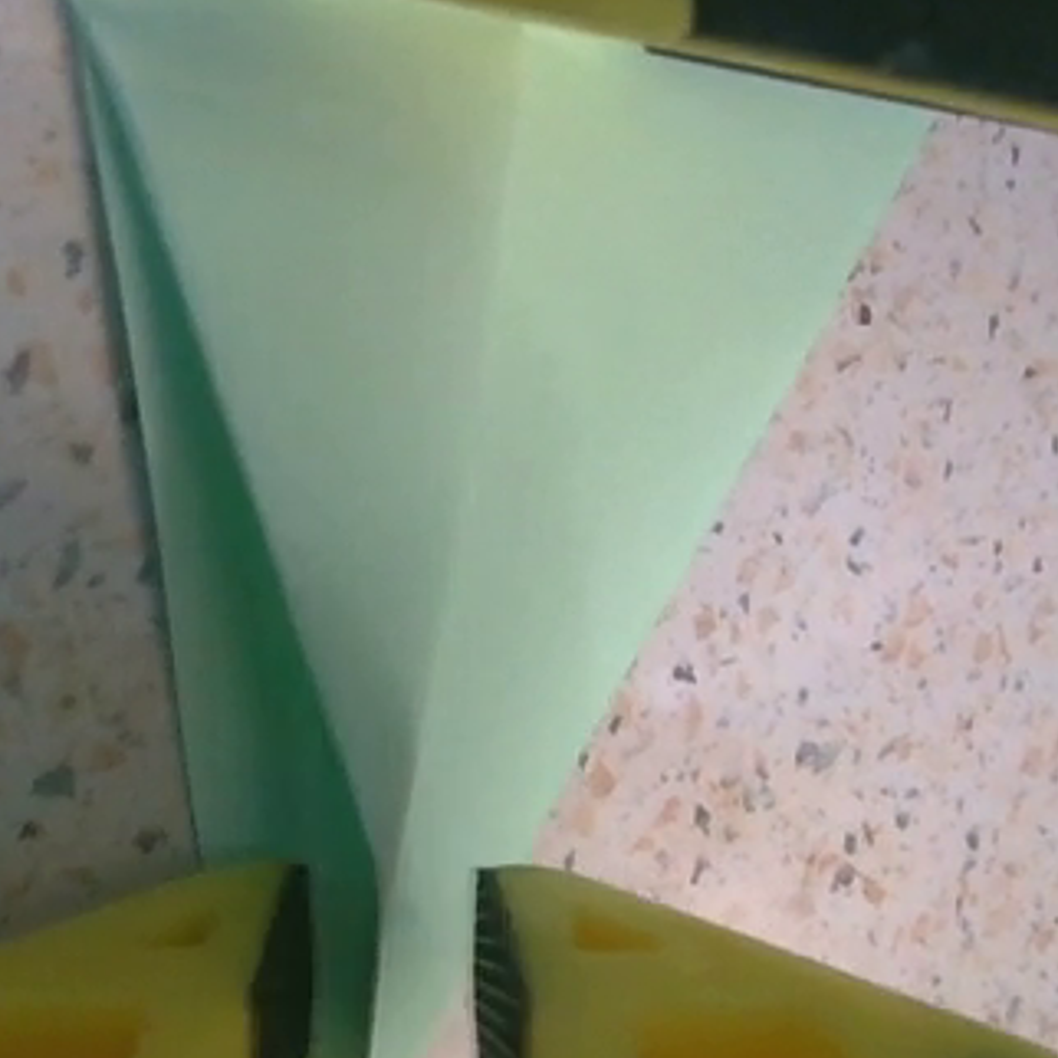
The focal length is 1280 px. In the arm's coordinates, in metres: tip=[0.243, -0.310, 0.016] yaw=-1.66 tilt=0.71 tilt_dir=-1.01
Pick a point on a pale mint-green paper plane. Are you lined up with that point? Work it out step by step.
Pale mint-green paper plane: pixel (445, 330)
Spot straight below the gripper: (341, 893)
Gap right in the image ≈ 0.009 m
Gap up in the image ≈ 0.044 m
Image right, in the arm's axes = (cos(yaw), sin(yaw)) = (cos(-1.66), sin(-1.66)) = (-0.089, -0.996)
Image up, in the arm's axes = (-sin(yaw), cos(yaw)) = (0.996, -0.089)
Move = gap right × image right + gap up × image up = 0.009 × (-0.089, -0.996) + 0.044 × (0.996, -0.089) = (0.043, -0.013) m
Goal = tip + move = (0.243, -0.310) + (0.043, -0.013) = (0.286, -0.323) m
Length of the move = √(0.043² + (-0.013)²) = 0.045 m
Lined up (within 0.02 m)? 0.045 ≥ 0.02, so no
